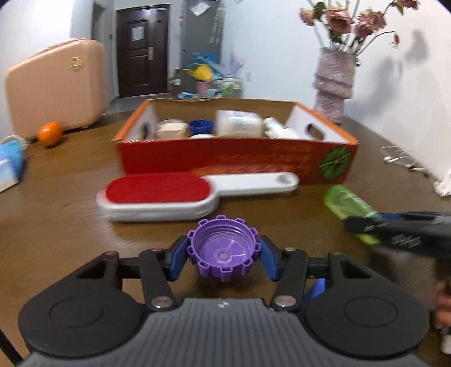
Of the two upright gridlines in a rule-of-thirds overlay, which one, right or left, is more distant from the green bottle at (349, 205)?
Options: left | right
left

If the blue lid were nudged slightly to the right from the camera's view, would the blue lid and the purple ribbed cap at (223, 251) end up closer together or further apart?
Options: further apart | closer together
further apart

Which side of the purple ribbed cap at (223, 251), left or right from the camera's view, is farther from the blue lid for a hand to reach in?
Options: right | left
left

